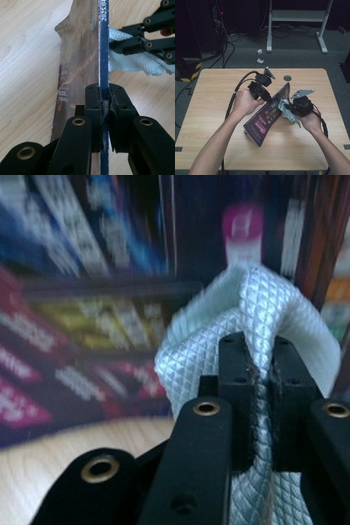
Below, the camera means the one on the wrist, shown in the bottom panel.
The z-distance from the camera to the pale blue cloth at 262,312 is 82 mm.
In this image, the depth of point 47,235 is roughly 108 mm.
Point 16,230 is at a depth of 107 mm.
